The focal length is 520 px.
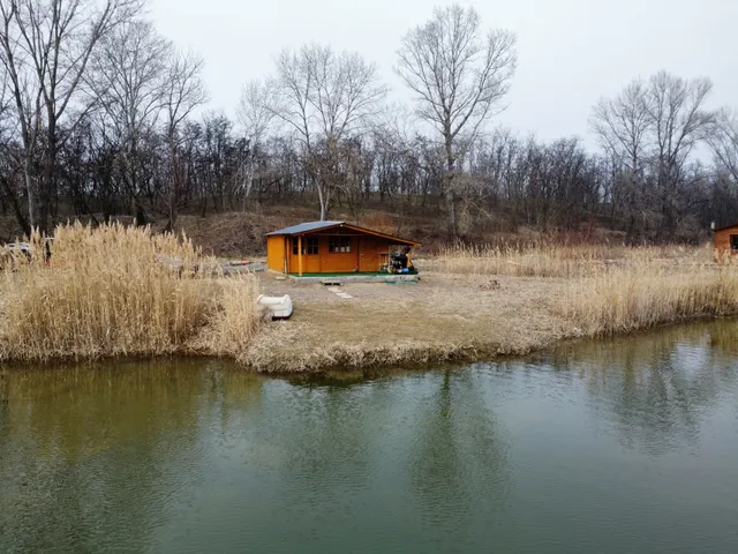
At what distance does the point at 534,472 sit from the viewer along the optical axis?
17.1 ft

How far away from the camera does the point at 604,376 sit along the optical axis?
8.54m

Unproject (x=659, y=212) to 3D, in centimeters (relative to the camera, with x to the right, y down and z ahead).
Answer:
(2076, -458, 3712)

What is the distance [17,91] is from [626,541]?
843 inches

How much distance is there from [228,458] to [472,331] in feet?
19.2

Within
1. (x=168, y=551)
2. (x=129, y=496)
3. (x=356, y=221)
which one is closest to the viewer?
(x=168, y=551)

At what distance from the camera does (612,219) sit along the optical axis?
46719 millimetres

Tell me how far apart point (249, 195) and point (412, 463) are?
36.9 m

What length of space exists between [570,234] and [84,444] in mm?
27661

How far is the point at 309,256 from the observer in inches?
690

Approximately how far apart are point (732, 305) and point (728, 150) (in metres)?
36.2

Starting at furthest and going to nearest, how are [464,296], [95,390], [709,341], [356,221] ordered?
1. [356,221]
2. [464,296]
3. [709,341]
4. [95,390]

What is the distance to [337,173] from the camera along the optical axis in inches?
1304

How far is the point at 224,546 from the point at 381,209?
1453 inches

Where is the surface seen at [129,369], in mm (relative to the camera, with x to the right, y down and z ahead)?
(-3944, 1530, 8547)

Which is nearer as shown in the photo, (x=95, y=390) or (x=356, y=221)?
(x=95, y=390)

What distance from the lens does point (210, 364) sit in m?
8.78

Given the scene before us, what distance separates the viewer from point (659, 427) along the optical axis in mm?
6391

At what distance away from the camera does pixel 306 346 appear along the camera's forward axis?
8883 mm

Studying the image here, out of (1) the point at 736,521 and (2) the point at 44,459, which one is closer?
(1) the point at 736,521

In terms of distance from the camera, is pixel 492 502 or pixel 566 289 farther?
pixel 566 289

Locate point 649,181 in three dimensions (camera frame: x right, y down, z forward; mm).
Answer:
(21896, -7418, 40438)

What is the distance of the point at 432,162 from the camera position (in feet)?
102
